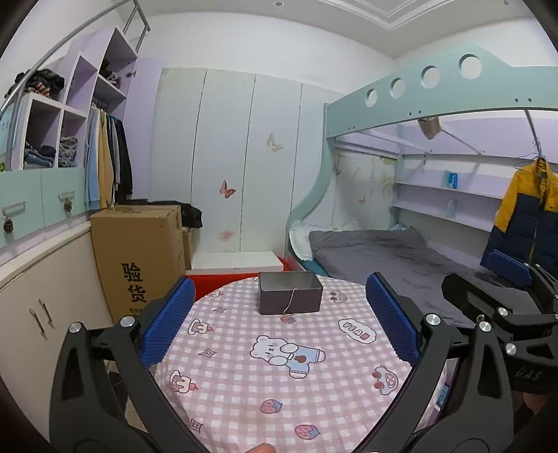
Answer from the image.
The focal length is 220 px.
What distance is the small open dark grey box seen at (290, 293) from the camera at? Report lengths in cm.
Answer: 45 cm
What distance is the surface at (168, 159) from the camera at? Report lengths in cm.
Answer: 141 cm
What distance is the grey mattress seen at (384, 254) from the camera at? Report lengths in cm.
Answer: 137 cm
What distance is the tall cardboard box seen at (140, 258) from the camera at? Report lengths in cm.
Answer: 82 cm
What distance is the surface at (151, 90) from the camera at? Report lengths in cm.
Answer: 120 cm
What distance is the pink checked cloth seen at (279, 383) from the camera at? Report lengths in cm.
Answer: 26 cm
